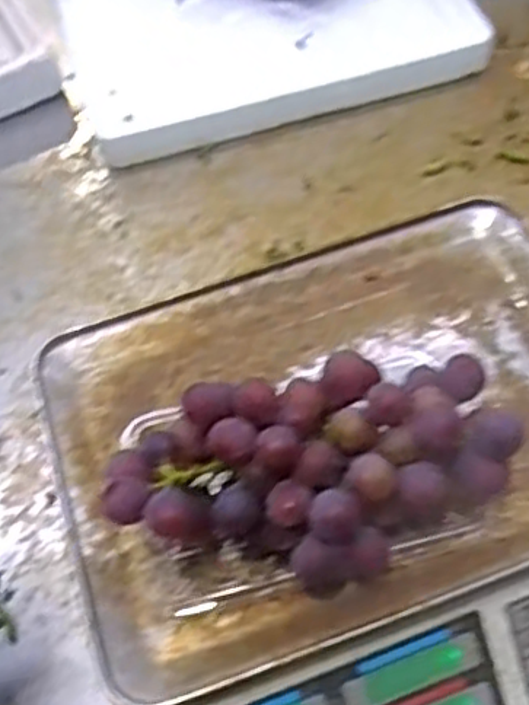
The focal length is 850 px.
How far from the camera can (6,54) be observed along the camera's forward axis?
0.885 m

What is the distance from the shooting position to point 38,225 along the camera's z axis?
78.0 cm

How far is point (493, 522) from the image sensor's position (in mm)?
451

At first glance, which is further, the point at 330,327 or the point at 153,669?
the point at 330,327

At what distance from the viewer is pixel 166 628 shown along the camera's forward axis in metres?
0.440

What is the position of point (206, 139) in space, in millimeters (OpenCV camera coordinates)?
(-55, -202, 814)

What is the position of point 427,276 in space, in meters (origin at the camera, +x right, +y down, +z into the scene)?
(0.108, -0.051, 0.559)

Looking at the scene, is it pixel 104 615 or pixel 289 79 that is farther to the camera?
pixel 289 79

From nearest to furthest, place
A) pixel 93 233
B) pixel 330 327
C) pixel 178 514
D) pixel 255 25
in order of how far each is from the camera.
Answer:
1. pixel 178 514
2. pixel 330 327
3. pixel 93 233
4. pixel 255 25

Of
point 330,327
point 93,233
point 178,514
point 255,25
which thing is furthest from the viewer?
point 255,25

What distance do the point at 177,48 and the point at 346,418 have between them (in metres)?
0.589

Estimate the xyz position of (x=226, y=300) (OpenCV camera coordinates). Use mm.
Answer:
(-24, -33, 554)

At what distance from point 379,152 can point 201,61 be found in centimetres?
21.7

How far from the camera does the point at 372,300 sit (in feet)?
1.821

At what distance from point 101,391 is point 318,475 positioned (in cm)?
17.8

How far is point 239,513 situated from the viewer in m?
0.406

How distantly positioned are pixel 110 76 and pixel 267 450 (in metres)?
0.591

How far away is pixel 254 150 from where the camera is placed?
2.639ft

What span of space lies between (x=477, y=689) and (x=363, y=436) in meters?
0.164

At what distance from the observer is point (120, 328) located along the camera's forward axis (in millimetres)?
553

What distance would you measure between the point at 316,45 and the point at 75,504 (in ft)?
1.878

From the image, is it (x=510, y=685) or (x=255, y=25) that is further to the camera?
(x=255, y=25)

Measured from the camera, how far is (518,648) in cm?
46.2
